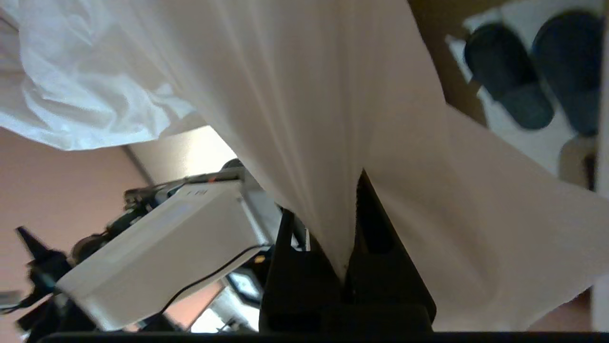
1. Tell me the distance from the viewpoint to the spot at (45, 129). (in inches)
Approximately 17 inches.
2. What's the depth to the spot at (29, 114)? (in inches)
Approximately 17 inches.
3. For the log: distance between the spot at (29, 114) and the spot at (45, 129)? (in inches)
Approximately 1 inch.
